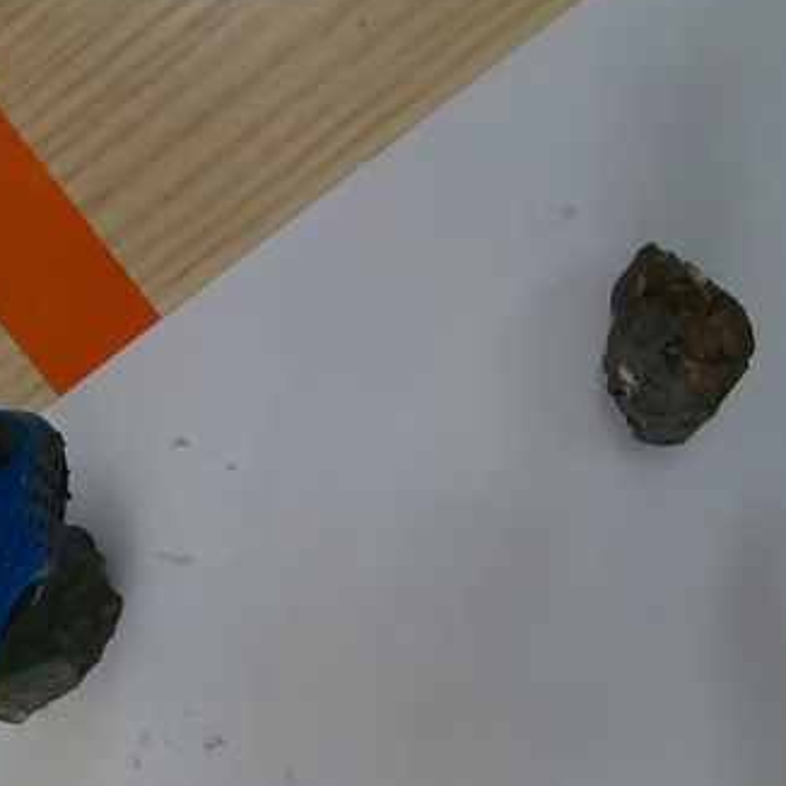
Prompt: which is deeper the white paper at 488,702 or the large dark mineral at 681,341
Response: The white paper is the farther one.

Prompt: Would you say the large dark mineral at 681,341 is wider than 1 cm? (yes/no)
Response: Yes

